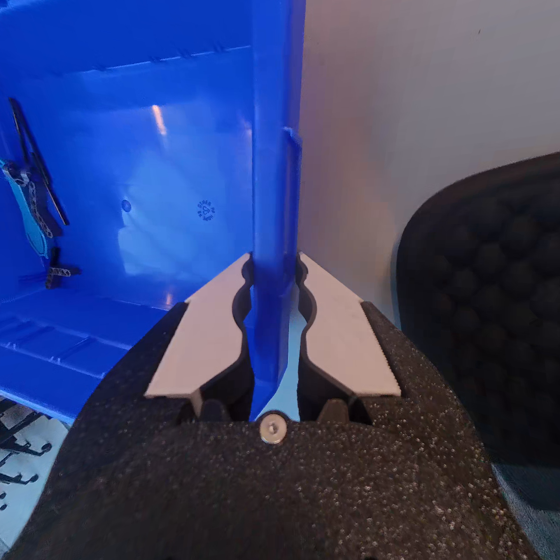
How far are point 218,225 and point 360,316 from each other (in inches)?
4.99

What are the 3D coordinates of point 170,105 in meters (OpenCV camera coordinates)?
(-0.073, -0.117, 0.157)

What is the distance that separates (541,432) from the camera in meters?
0.13

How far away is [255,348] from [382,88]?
159 millimetres

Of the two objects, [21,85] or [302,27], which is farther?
[21,85]

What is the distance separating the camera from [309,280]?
108 millimetres

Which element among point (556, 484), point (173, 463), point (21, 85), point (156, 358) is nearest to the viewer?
point (173, 463)

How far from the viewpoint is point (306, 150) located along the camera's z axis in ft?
0.47

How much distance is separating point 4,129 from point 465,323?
14.97 inches

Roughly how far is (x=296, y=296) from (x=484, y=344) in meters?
0.11

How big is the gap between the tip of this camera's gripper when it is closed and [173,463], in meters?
0.12

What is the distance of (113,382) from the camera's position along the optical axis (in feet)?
0.21

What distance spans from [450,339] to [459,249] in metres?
0.05

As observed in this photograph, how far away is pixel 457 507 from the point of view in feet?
0.14

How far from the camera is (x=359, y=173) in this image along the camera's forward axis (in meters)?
0.14

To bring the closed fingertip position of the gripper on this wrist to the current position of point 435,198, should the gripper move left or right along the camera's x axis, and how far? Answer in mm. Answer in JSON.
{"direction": "right", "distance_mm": 84}

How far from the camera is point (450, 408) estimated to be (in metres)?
0.06

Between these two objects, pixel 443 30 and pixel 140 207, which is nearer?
pixel 443 30

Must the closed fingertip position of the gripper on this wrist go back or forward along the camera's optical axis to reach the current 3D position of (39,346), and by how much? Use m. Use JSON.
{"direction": "forward", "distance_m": 0.022}

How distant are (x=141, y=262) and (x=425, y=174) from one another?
22.2cm

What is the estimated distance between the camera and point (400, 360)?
0.237ft

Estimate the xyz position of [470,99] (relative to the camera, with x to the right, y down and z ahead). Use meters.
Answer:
(0.092, -0.088, 0.114)

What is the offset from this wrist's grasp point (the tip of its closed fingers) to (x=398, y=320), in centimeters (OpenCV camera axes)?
(7.9, 4.2, 0.5)

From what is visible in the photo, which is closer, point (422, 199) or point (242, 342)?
point (242, 342)

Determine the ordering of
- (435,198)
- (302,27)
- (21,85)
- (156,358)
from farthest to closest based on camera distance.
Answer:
(21,85)
(435,198)
(302,27)
(156,358)

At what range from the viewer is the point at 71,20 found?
0.404 feet

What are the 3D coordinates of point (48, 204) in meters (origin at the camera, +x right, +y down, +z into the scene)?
(-0.216, -0.071, 0.219)
